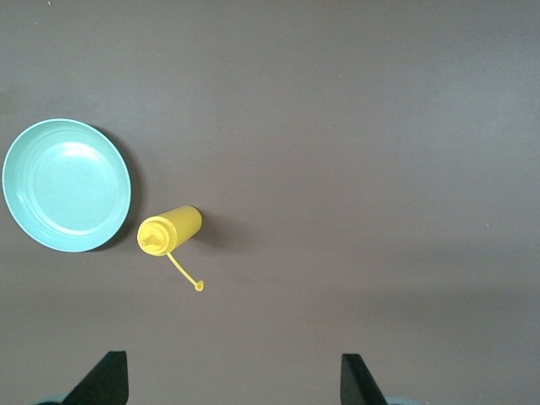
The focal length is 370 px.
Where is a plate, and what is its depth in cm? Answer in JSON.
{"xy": [66, 185], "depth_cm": 56.4}
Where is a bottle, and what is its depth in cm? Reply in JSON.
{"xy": [168, 232], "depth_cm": 42.4}
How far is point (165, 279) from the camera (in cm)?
58.8
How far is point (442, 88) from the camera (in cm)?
51.2
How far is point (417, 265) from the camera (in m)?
0.558
